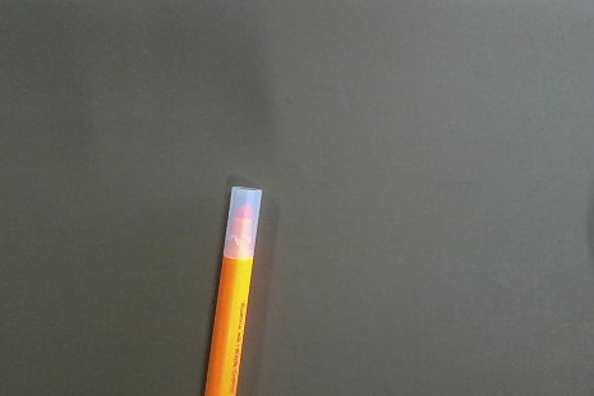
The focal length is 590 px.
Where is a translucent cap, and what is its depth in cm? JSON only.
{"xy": [245, 199], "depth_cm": 31.1}
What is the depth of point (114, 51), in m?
0.314
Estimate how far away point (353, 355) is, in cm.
31.9
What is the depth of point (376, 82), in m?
0.327
